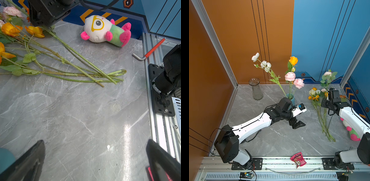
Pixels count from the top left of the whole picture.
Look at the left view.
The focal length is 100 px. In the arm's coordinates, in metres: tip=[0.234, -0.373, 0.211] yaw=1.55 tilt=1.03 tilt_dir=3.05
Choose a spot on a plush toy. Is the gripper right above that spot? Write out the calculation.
Plush toy: pixel (105, 31)
Where the gripper would land: (86, 153)
Gap right in the image: about 0.058 m
Gap up in the image: about 0.380 m
Image right, in the arm's axes = (cos(yaw), sin(yaw)) = (cos(1.55), sin(1.55)) = (0.021, 1.000)
Image up, in the arm's axes = (-sin(yaw), cos(yaw)) = (-1.000, 0.021)
Move = gap right * image right + gap up * image up = 0.058 * (0.021, 1.000) + 0.380 * (-1.000, 0.021) = (-0.379, 0.066) m
Target = tip + move = (0.234, -0.373) + (-0.379, 0.066) = (-0.145, -0.307) m
Distance to move = sqrt((-0.379)^2 + 0.066^2) = 0.385 m
Lined up (within 0.02 m)? 0.385 >= 0.02, so no
